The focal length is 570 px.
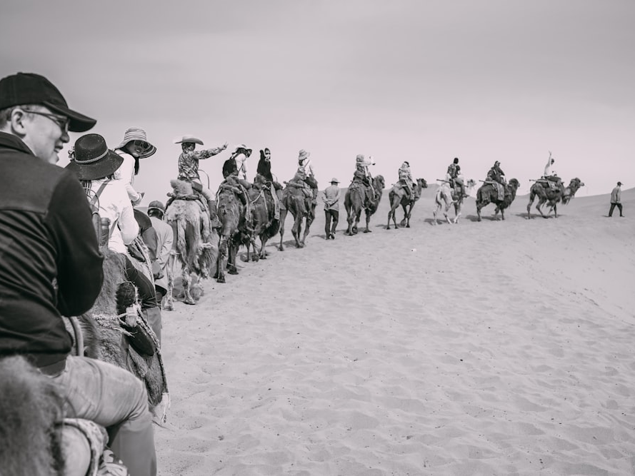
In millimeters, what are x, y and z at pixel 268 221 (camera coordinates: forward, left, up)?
(14079, 1199, 406)

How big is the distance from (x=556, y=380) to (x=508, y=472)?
273cm

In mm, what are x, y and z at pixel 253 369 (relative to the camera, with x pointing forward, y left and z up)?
(6861, 765, -1583)

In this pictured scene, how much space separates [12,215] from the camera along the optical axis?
1823mm

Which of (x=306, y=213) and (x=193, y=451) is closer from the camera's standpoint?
(x=193, y=451)

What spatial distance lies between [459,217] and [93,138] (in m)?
25.4

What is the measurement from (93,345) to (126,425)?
1252mm

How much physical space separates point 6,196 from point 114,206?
216cm

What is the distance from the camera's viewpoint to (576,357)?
780cm

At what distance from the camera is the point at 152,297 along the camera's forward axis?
427 centimetres

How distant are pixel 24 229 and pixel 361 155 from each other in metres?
17.7

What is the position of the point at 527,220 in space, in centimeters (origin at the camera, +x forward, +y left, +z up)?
(2403, -889, 73)

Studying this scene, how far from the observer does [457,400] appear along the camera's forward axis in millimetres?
6056

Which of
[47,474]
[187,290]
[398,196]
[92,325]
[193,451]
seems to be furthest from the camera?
[398,196]

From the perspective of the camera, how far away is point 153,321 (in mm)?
5339

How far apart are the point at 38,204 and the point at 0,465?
805 millimetres

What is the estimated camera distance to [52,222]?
6.18 feet

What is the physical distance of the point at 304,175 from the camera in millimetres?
16769

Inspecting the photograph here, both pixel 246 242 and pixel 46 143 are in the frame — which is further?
pixel 246 242

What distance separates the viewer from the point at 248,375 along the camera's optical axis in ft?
22.0

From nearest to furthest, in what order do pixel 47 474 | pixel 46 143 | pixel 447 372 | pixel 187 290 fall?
pixel 47 474 < pixel 46 143 < pixel 447 372 < pixel 187 290

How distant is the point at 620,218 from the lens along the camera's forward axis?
963 inches

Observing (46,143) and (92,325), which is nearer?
(46,143)
